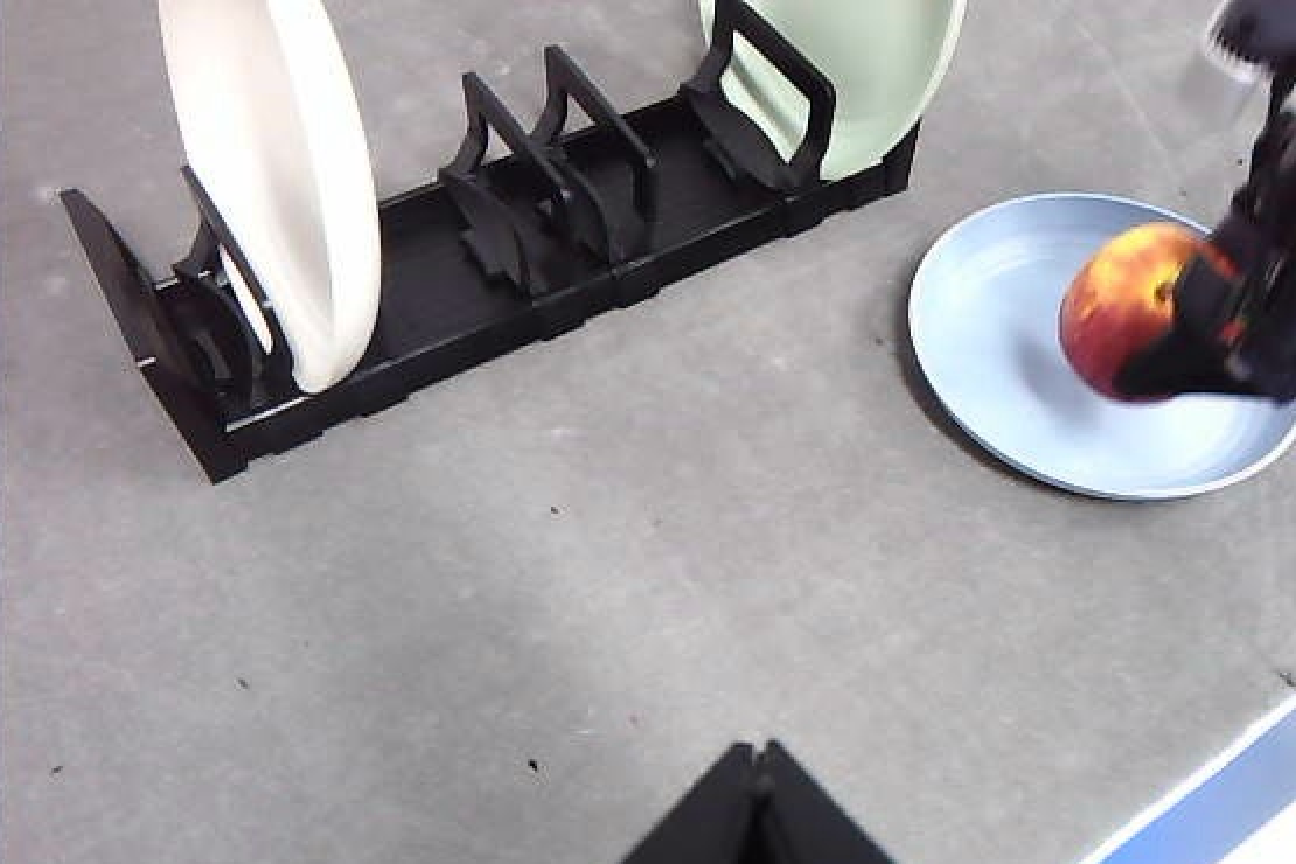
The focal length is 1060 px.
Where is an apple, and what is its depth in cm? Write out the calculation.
Pixel: (1119, 302)
Edges: (1093, 385), (1180, 228)
Span in pixels = √((1180 - 1093)² + (385 - 228)²) = 179 px
Physical span ≈ 7.8 cm
Depth = focal length · physical span / span in pixels = 1060 · 7.8 / 179 = 46.2 cm
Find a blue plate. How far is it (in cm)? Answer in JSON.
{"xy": [995, 279], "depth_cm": 56.7}
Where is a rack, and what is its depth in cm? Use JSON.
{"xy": [528, 244], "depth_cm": 54.4}
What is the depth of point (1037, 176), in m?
0.620
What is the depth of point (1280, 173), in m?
0.387
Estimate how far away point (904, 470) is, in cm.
50.4
